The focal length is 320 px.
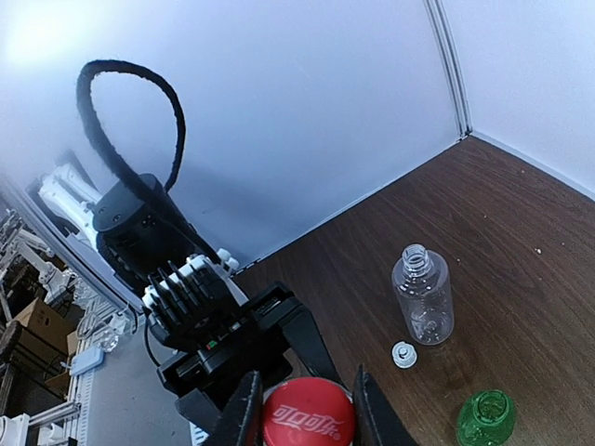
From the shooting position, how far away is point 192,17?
1.506ft

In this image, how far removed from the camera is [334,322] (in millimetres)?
501

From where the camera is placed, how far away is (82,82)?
0.335 feet

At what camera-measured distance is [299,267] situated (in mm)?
632

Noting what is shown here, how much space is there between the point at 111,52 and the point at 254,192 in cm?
41.2

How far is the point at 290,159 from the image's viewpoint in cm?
65.9

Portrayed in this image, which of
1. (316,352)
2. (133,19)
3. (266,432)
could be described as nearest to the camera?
(266,432)

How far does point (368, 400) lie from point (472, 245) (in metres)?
0.492

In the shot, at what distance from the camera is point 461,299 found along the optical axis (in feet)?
1.398

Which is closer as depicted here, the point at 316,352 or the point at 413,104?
the point at 316,352

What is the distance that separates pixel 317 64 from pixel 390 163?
301 mm

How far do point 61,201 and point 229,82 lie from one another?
1.211 feet

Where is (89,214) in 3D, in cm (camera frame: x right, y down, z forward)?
(-23.3, -0.8, 29.3)

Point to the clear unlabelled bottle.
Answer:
[423,295]

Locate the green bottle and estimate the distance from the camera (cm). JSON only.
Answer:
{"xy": [485, 419], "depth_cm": 18.7}

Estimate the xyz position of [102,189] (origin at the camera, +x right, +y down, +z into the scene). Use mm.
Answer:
(-405, -66, 552)

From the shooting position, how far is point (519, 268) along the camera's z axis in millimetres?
411

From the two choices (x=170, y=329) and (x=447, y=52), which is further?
(x=447, y=52)

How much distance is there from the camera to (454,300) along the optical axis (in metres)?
0.432
